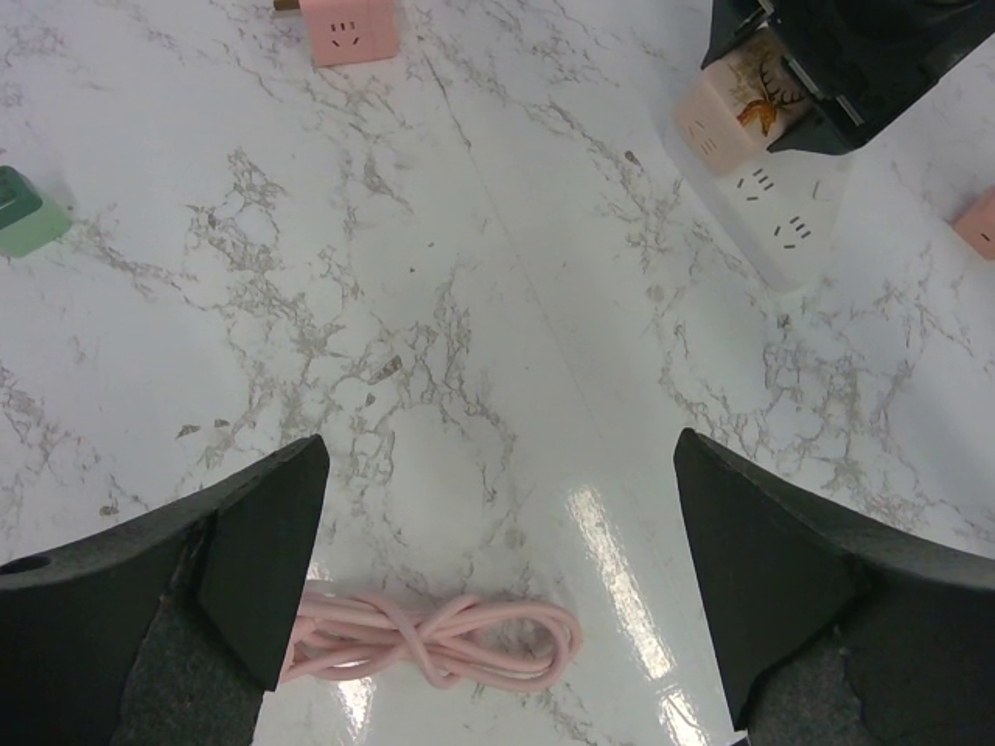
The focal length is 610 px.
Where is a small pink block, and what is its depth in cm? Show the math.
Position in the image: (350, 30)
Edges: (310, 34), (393, 23)
Span in pixels = √((393 - 310)² + (34 - 23)²) = 84 px
Actual span ≈ 5.6 cm
Depth = focal length · actual span / span in pixels = 610 · 5.6 / 84 = 40.7 cm
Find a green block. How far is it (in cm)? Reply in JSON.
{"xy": [33, 221], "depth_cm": 36.3}
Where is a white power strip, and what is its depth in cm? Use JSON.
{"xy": [775, 205], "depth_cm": 41.9}
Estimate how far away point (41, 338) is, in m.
0.37
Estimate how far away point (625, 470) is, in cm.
40.0
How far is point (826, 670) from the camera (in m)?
0.08
